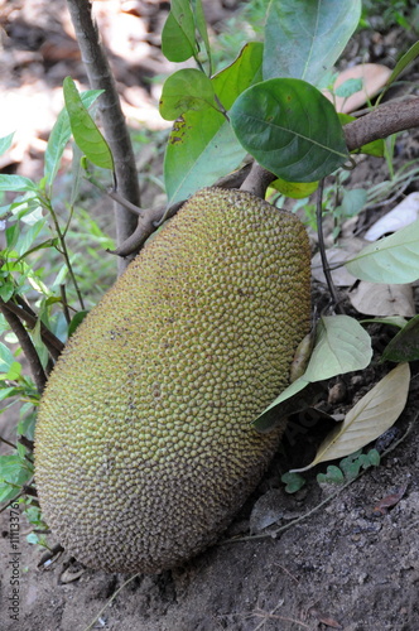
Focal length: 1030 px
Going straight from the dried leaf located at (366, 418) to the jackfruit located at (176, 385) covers 19.5 centimetres.
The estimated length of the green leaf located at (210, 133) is 19.8 centimetres.
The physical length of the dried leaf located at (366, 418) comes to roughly 14.9 centimetres.
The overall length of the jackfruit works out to 39.1 centimetres.
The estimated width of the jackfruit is 22.5 centimetres.
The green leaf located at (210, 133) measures 7.8 centimetres across.
